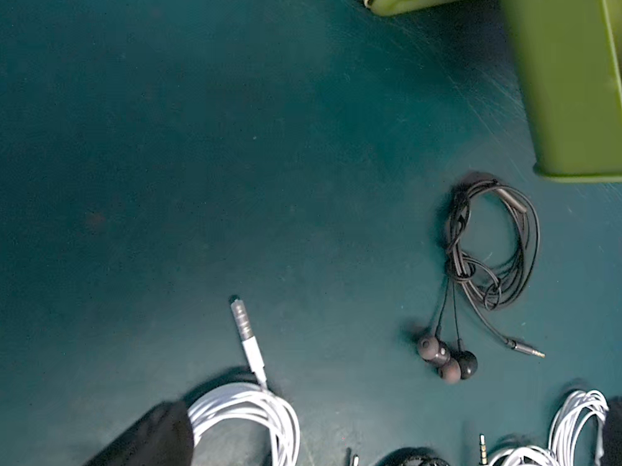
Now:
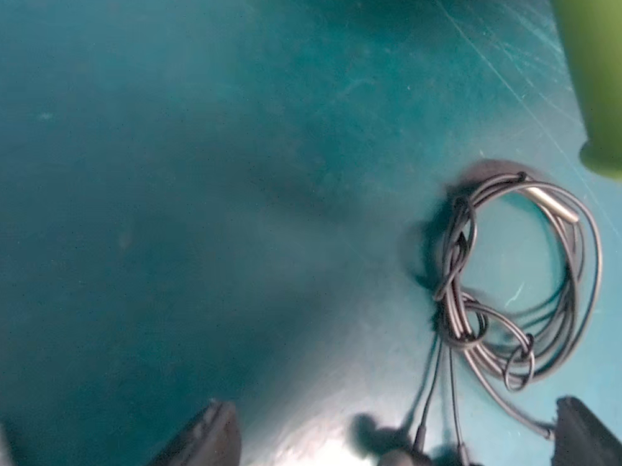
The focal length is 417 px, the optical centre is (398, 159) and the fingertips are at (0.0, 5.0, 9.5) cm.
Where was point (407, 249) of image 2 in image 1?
[429, 223]
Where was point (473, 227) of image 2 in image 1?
[468, 211]
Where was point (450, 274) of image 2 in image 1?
[455, 239]
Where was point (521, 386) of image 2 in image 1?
[493, 308]
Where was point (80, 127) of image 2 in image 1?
[270, 144]
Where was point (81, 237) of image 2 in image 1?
[271, 205]
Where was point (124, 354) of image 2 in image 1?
[293, 270]
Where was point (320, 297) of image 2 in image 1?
[384, 248]
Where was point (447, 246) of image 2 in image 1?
[452, 222]
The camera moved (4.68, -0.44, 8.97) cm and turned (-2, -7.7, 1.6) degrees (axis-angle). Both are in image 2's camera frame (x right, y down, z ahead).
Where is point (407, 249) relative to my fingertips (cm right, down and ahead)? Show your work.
Match in image 1: (429, 223)
Lens distortion: small
Without the rotation = (429, 223) rotated by (2, 7.7, -1.6) degrees = (488, 208)
Shift in x = 488 - 407 = 81 px
Pixels from centre = 488 - 398 = 90 px
Depth = (focal length × move right - pixels from centre × move ahead) / shift = (417 × 4.68 - 90 × 8.97) / 81 = (1951.56 - 807.3) / 81 = 1144.26 / 81 = 14.1 cm
Right of the camera ≈ 0.3 cm
Down from the camera ≈ 2.8 cm
From the fingertips = (right, down, depth) - fingertips = (0.3, 2.8, 14.1) - (0.0, 5.0, 9.5) = (0.3, -2.2, 4.6) cm
Between the fingers? no
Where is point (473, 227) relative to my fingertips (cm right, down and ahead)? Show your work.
Match in image 1: (468, 211)
Lens distortion: small
Without the rotation = (468, 211) rotated by (2, 7.7, -1.6) degrees = (528, 195)
Shift in x = 528 - 473 = 55 px
Pixels from centre = 528 - 398 = 130 px
Depth = (focal length × move right - pixels from centre × move ahead) / shift = (417 × 4.68 - 130 × 8.97) / 55 = (1951.56 - 1166.1) / 55 = 785.46 / 55 = 14.3 cm
Right of the camera ≈ 2.6 cm
Down from the camera ≈ 2.1 cm
From the fingertips = (right, down, depth) - fingertips = (2.6, 2.1, 14.3) - (0.0, 5.0, 9.5) = (2.6, -2.9, 4.8) cm
Between the fingers? no
